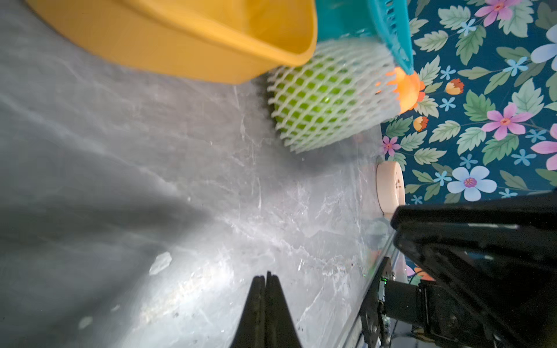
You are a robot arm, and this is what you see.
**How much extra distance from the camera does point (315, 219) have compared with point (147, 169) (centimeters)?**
13.4 centimeters

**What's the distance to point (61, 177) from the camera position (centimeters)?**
8.6 centimeters

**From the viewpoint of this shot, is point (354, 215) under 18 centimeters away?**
No

